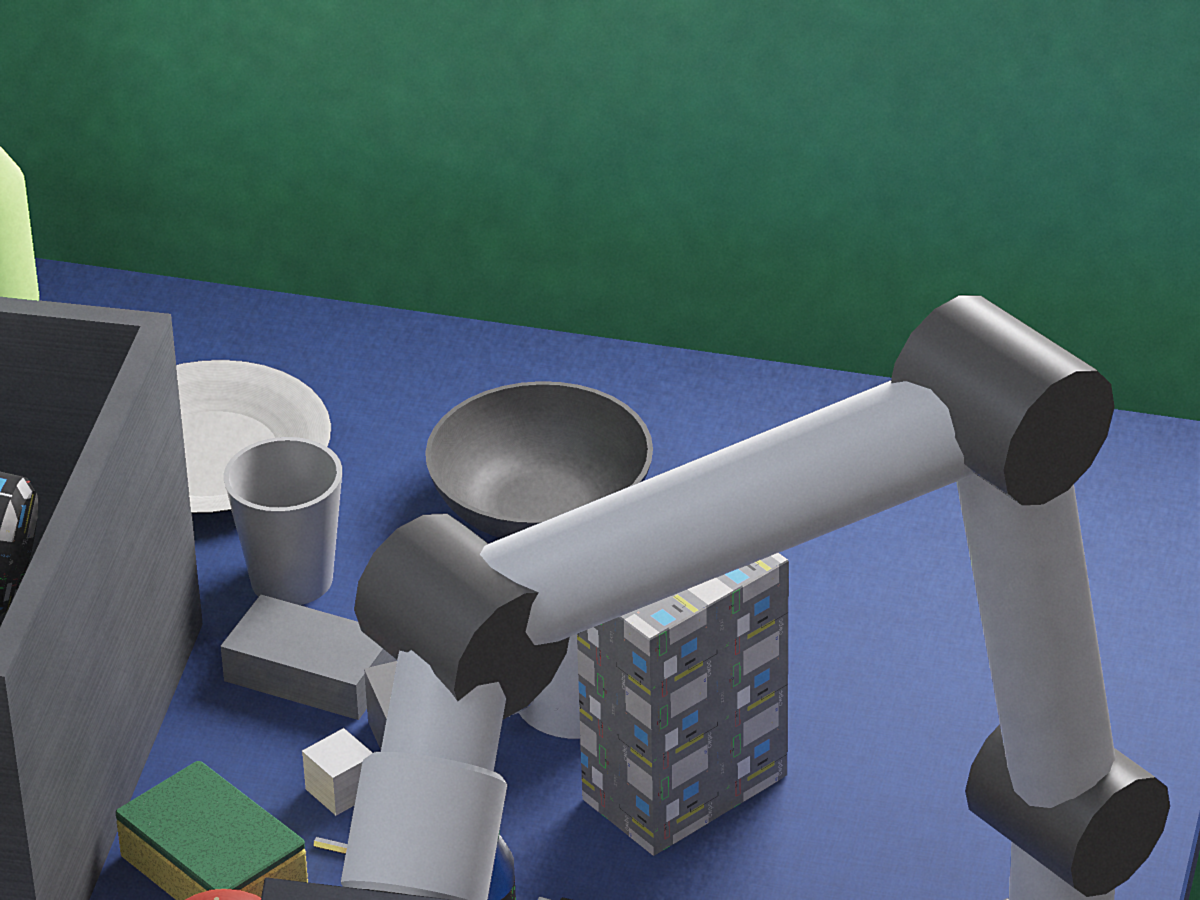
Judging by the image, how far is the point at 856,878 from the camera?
2.323 metres

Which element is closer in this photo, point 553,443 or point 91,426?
point 91,426

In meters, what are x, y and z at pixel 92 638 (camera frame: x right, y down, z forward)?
(-0.264, 0.098, 2.277)

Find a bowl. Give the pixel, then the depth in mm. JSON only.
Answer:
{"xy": [535, 453], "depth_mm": 2602}

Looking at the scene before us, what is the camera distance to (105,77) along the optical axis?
279.5 cm

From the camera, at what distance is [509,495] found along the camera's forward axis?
8.454 ft

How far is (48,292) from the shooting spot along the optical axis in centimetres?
275.3

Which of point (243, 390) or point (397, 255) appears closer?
point (243, 390)

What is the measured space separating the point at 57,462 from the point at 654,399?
0.405 metres

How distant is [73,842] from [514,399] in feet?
1.491

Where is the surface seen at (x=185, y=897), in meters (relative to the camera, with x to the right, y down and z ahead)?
(-0.218, 0.236, 2.309)

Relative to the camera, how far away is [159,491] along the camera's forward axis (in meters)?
2.376

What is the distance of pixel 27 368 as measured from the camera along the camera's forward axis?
2388 millimetres

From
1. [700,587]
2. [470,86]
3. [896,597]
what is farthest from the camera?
[470,86]

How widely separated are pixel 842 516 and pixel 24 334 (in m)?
0.592

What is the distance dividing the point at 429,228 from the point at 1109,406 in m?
0.917

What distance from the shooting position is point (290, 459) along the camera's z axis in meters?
2.509

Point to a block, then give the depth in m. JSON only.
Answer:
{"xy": [334, 770], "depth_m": 2.357}

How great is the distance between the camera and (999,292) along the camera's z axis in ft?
8.916
